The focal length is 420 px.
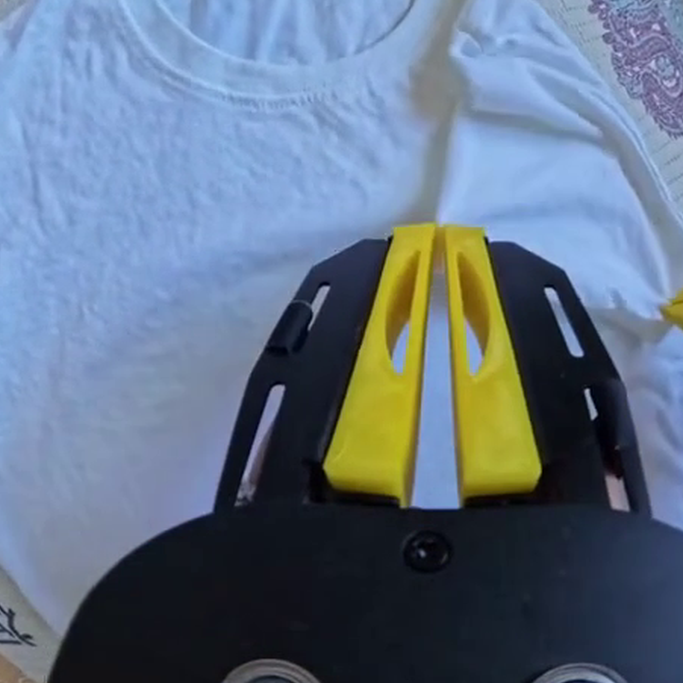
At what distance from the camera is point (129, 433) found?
221 millimetres

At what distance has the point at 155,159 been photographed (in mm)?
202

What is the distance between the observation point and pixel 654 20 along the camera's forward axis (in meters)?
0.234

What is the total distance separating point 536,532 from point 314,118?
217 mm

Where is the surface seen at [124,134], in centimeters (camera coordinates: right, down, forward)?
(-12.1, -9.9, 19.8)

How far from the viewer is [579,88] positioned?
0.230 metres

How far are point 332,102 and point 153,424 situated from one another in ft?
0.647

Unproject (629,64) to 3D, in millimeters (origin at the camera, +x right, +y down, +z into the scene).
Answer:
(225, -212, 234)

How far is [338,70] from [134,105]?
0.116 metres

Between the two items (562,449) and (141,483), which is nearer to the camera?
(562,449)

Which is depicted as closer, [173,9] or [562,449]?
[562,449]

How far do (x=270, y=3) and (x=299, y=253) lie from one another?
0.478ft

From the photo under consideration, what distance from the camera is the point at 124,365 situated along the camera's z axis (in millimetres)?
217

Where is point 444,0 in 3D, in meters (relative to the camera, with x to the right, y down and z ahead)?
(0.057, -0.214, 0.207)

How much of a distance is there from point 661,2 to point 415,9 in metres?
0.283

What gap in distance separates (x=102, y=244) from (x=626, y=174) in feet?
1.120

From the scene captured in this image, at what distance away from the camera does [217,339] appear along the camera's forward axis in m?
0.221

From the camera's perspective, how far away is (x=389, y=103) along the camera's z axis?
21.4 centimetres

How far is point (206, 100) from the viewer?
0.199 metres

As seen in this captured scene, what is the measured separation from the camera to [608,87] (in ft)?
0.767

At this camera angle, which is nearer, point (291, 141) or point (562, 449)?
point (562, 449)
